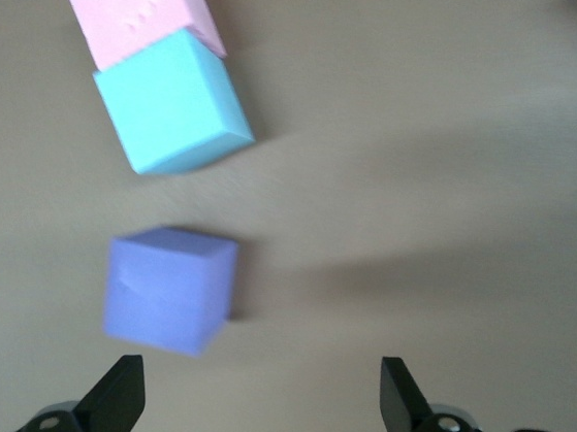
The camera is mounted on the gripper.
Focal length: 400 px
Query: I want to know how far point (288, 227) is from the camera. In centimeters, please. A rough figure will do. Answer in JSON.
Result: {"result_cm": 27}
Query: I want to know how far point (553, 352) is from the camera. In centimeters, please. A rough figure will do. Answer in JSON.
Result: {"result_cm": 25}
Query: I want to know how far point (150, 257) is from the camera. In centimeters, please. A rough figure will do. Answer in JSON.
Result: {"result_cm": 23}
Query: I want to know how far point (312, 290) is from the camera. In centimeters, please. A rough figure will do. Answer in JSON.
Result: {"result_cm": 28}
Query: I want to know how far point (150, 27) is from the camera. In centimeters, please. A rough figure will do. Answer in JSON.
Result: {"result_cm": 22}
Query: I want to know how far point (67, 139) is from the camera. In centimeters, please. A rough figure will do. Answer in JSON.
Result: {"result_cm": 29}
